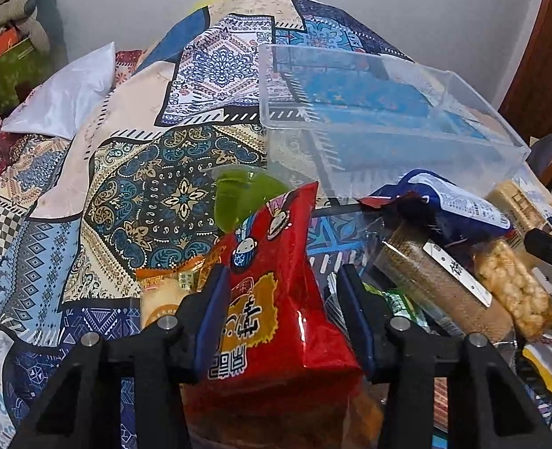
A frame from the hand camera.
the point at <300, 338> depth: 3.0 inches.
the point at <124, 27> depth (from camera): 38.3 inches.
Distance (the point at <262, 5>, the point at <385, 237>): 21.6 inches.
the point at <377, 290> camera range: 6.0 inches.
the point at <262, 5> camera distance: 17.1 inches.
sensor-to-point at <332, 415> distance: 3.3 inches.
